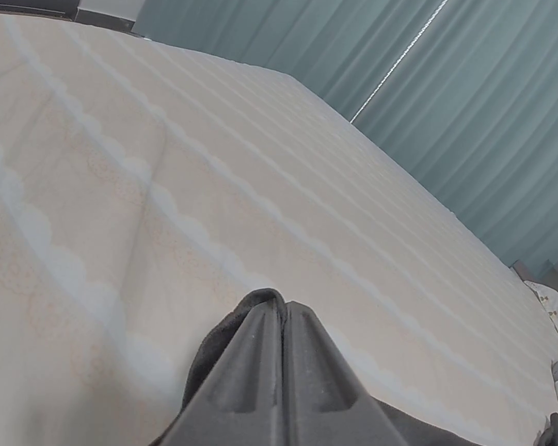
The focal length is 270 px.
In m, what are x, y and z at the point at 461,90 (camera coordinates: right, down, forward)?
(0.898, -0.612, 1.036)

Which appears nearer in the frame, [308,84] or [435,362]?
[435,362]

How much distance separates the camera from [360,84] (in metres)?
1.19

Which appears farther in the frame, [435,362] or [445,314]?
[445,314]

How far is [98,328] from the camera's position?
0.10 meters

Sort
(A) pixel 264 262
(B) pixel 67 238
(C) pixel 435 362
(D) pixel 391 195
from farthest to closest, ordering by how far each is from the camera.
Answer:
(D) pixel 391 195, (C) pixel 435 362, (A) pixel 264 262, (B) pixel 67 238

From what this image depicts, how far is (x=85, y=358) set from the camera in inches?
3.38

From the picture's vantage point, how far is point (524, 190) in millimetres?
1126

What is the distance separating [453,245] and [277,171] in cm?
54.0

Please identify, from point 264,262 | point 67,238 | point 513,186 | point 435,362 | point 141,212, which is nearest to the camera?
point 67,238

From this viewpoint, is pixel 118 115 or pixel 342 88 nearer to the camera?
pixel 118 115

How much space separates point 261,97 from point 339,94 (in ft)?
2.98

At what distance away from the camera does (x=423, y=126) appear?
1.17 meters

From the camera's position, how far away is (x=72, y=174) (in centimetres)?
13.2

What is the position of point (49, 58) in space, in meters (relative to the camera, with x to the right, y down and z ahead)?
(-0.221, -0.145, 0.174)

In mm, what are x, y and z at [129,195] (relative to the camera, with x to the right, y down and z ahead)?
(-90, -14, 150)

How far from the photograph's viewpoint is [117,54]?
0.26 metres

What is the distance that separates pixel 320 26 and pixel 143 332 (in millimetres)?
1488

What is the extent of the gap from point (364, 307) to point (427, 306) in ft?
0.40

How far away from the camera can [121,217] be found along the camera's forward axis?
0.14 meters

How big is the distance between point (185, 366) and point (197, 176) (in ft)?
0.46

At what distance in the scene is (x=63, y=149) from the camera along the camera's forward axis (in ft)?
0.45

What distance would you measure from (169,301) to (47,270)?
0.06m
